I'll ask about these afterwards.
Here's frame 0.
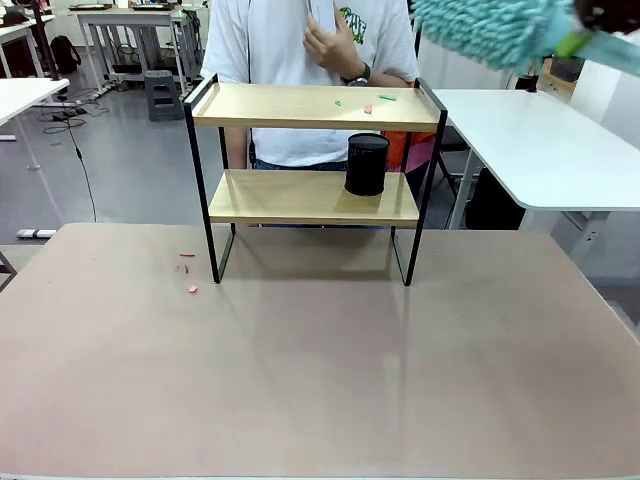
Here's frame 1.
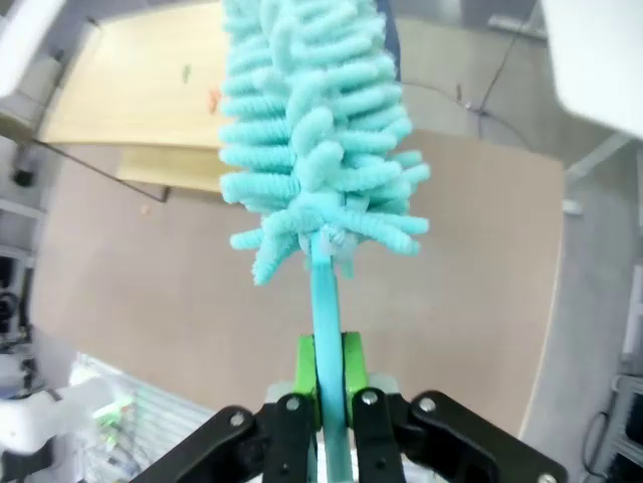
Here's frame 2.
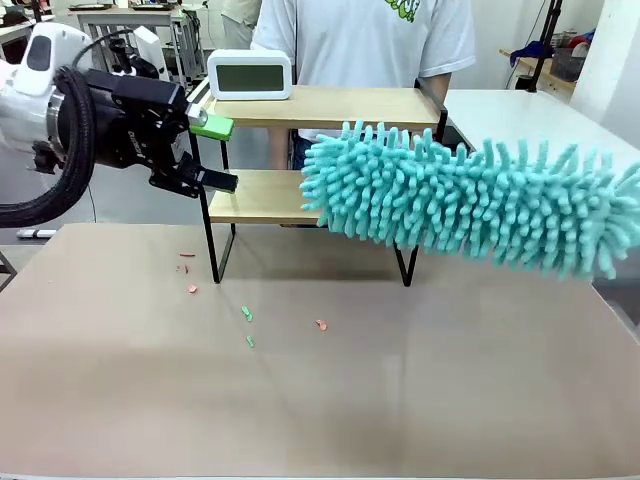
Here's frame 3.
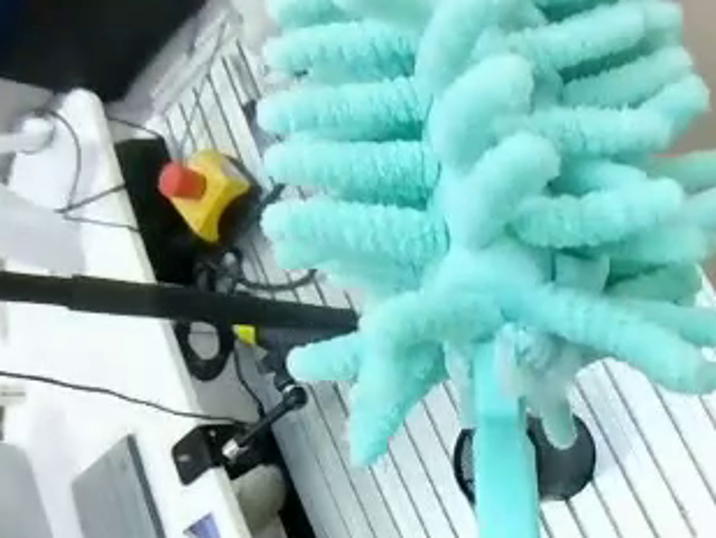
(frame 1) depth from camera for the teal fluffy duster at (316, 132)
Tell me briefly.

That's 105 millimetres.

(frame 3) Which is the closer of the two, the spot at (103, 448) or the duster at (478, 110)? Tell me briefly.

Going with the duster at (478, 110).

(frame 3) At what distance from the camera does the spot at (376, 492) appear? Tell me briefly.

About 784 millimetres from the camera.

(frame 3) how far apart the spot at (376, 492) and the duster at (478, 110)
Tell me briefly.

714 millimetres

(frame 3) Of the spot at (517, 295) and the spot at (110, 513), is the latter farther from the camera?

yep

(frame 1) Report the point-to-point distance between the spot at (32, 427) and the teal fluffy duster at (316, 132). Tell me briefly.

760 millimetres

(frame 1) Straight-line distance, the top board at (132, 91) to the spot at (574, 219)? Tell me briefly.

approx 1480 millimetres

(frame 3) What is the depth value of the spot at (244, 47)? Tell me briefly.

It's 971 millimetres away.

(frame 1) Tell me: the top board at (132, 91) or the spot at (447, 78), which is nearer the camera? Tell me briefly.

the top board at (132, 91)

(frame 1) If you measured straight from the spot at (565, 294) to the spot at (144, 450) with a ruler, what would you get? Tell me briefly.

Straight line: 1480 millimetres.

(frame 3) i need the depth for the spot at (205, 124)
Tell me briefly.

Its depth is about 1032 millimetres.

